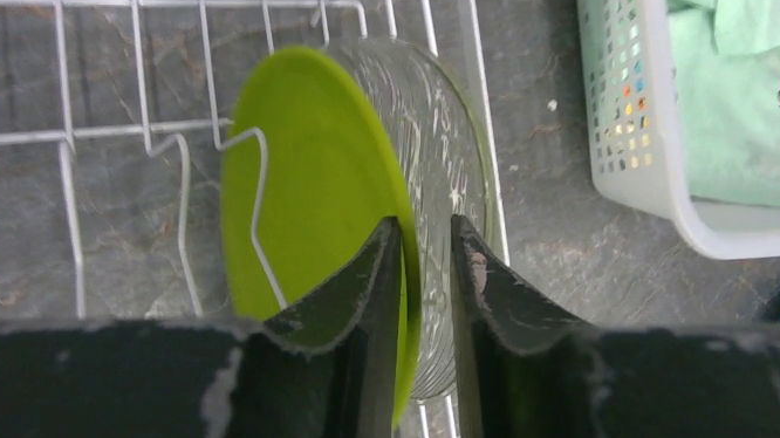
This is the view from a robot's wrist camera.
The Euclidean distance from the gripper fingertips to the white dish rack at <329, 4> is 0.193 meters.
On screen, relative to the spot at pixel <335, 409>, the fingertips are higher.
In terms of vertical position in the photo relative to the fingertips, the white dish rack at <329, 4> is further up.
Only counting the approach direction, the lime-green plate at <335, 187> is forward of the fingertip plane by 0.029 meters.
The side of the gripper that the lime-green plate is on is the left.
